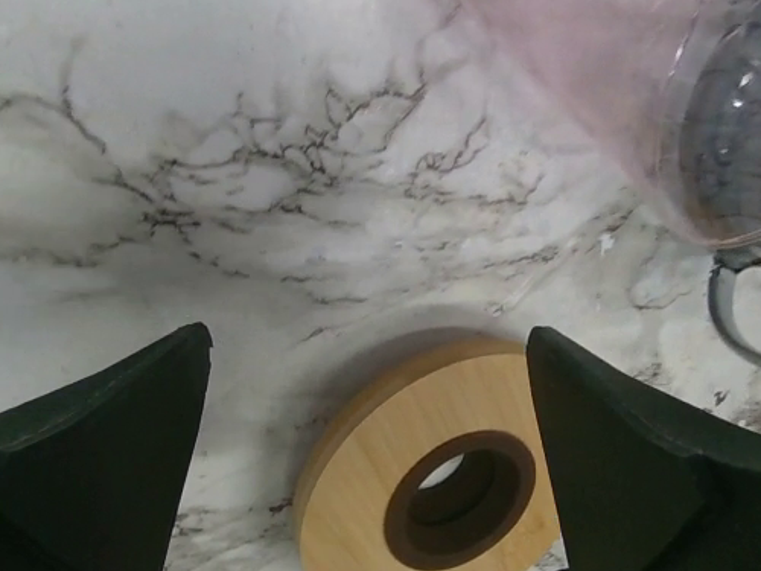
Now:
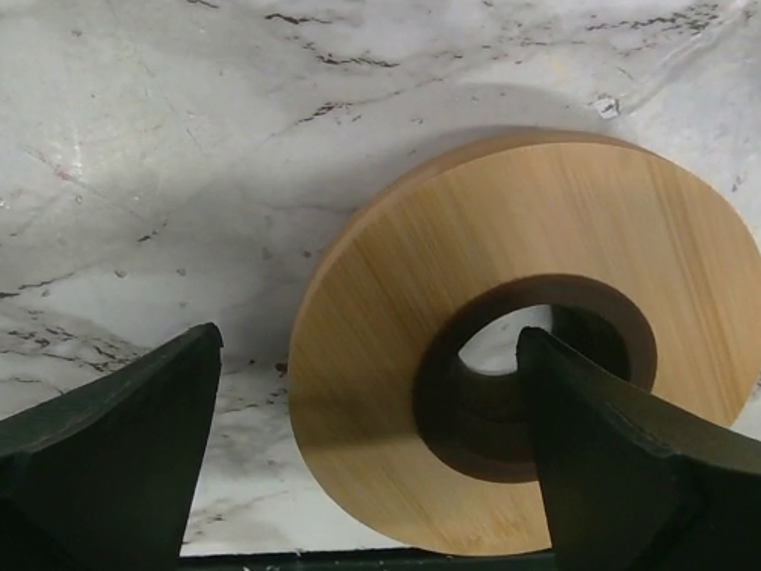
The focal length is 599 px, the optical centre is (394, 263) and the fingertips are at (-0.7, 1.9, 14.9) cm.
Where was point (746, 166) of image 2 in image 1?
[577, 333]
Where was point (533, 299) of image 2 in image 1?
[462, 448]
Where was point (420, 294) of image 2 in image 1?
[393, 458]
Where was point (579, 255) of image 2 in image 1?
[490, 418]
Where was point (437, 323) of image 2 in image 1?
[402, 473]
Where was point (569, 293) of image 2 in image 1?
[484, 441]
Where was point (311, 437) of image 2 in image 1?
[315, 567]
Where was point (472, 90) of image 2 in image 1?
[414, 309]
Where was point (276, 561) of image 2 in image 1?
out of view
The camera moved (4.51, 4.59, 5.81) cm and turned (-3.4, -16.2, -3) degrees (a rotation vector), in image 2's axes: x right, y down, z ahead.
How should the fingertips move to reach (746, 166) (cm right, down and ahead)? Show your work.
Same point in image 1: (577, 333)
Lens distortion: small
With the camera's turn undone = (577, 333) rotated by (3.4, 16.2, 3) degrees = (780, 320)
Shift in y = 320 - 166 = 154 px
Pixels from centre = 320 - 263 = 57 px
Depth = (focal length * move down - pixels from centre * move ahead) / shift = (599 * 4.59 - 57 * 5.81) / 154 = (2749.41 - 331.17) / 154 = 2418.24 / 154 = 15.7 cm
Right of the camera = (x - centre x) * depth / focal length = (746 - 394) * 15.7 / 599 = 9.2 cm
Down from the camera = (y - centre y) * depth / focal length = (166 - 263) * 15.7 / 599 = -2.5 cm
From the fingertips = (right, down, depth) - fingertips = (9.2, -2.5, 15.7) - (-0.7, 1.9, 14.9) = (9.9, -4.4, 0.8) cm
Between the fingers? no
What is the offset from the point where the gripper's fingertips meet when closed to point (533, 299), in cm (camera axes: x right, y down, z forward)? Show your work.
Same point in image 1: (462, 448)
Lens distortion: small
With the camera's turn undone = (462, 448) rotated by (3.4, 16.2, 3) degrees = (632, 430)
Shift in y = 430 - 299 = 131 px
Pixels from centre = 430 - 263 = 167 px
Depth = (focal length * move down - pixels from centre * move ahead) / shift = (599 * 4.59 - 167 * 5.81) / 131 = (2749.41 - 970.27) / 131 = 1779.14 / 131 = 13.6 cm
Right of the camera = (x - centre x) * depth / focal length = (533 - 394) * 13.6 / 599 = 3.2 cm
Down from the camera = (y - centre y) * depth / focal length = (299 - 263) * 13.6 / 599 = 0.8 cm
From the fingertips = (right, down, depth) - fingertips = (3.2, 0.8, 13.6) - (-0.7, 1.9, 14.9) = (3.9, -1.1, -1.3) cm
Between the fingers? maybe
